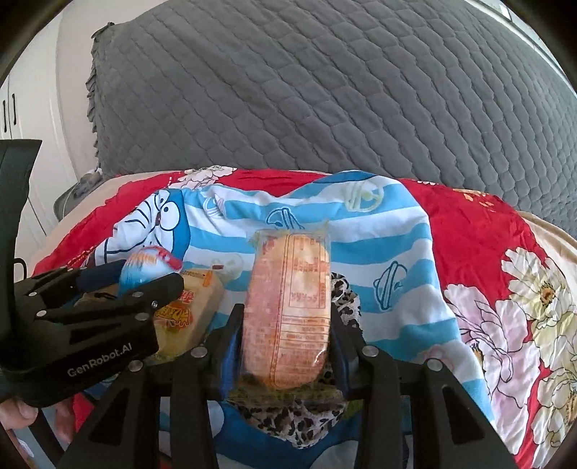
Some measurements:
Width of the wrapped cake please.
1.5 in
